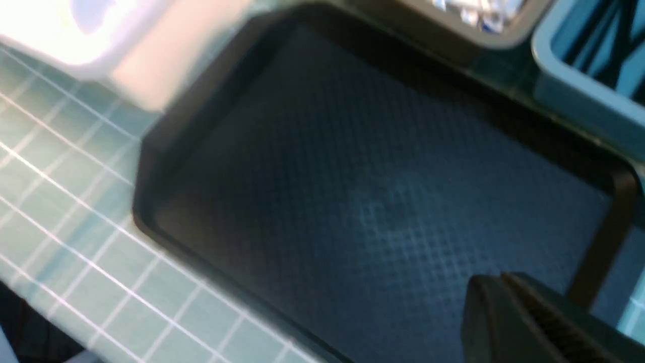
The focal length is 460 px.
[INFO] measured depth of point 438,228 (cm): 42
[INFO] measured depth of the bare floor @ 144,279 (cm): 41
[INFO] measured depth of point 256,228 (cm): 42
[INFO] measured depth of point 444,172 (cm): 44
[INFO] measured depth of point 520,232 (cm): 42
